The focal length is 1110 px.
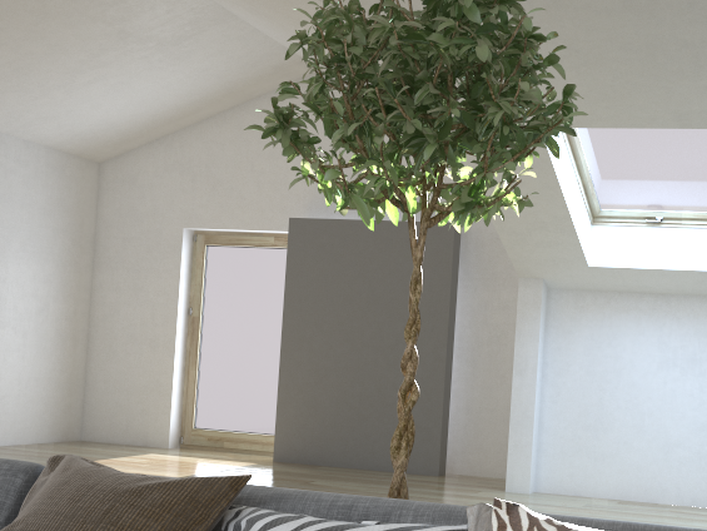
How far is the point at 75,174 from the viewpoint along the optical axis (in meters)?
11.4

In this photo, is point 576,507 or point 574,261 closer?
point 576,507

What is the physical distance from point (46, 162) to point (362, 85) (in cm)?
877

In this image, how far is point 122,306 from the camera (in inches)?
452

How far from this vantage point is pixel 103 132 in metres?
11.0

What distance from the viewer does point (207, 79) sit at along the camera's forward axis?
10.5 meters

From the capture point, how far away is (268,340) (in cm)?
1105

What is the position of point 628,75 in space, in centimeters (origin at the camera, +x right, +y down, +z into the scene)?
(154, -107, 621)

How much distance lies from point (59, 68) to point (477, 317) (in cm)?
401

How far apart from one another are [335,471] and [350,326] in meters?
1.33

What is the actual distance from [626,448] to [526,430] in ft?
2.66

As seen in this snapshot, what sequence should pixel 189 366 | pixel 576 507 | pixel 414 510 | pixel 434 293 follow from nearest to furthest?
pixel 414 510 < pixel 576 507 < pixel 434 293 < pixel 189 366

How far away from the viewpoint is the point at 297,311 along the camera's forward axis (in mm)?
10370

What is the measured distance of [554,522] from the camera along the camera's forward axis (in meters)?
1.89

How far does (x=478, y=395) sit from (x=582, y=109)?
155 inches

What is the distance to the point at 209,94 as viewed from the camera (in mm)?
10787

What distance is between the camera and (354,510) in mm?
2337

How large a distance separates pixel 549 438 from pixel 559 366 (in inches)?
23.3

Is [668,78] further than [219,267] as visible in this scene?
No

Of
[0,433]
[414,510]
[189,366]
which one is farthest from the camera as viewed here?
[189,366]

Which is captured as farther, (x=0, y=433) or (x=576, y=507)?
(x=0, y=433)

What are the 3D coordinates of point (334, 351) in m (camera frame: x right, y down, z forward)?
(-0.17, 0.78, 10.18)

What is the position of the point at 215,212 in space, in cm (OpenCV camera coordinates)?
(-130, -50, 1117)
